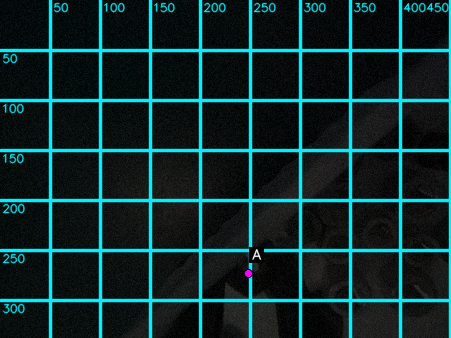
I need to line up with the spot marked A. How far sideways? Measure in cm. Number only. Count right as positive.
-0.2
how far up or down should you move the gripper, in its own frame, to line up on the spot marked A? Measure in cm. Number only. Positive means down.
-0.6
